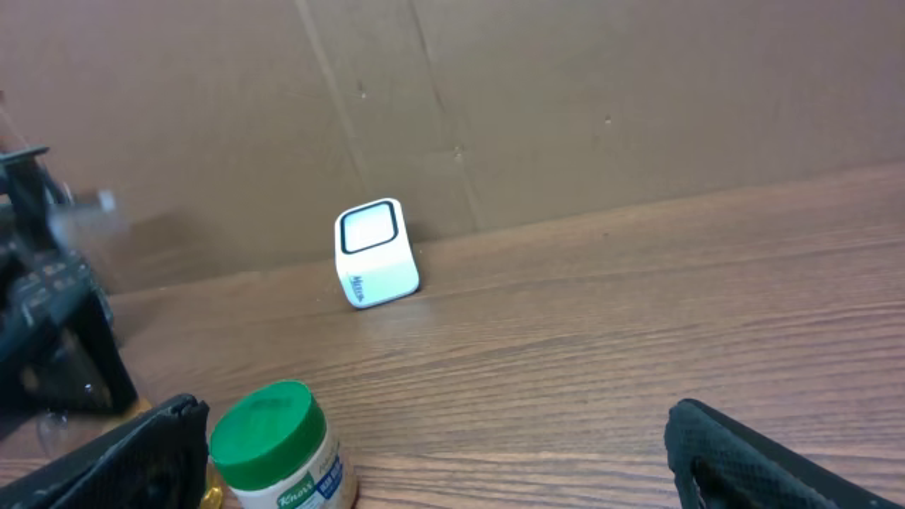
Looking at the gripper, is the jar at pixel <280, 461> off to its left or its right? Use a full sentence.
The lateral correction needed for the jar at pixel <280, 461> is to the left.
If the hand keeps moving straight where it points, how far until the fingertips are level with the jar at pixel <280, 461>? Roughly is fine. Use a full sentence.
Ignoring sideways offset, the jar at pixel <280, 461> is ahead of the fingertips along the tool axis by 0.11 metres.
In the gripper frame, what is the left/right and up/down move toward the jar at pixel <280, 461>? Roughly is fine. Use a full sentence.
Aligning the claw with the jar at pixel <280, 461> in the gripper frame takes 0.09 metres to the left and 0.14 metres down.
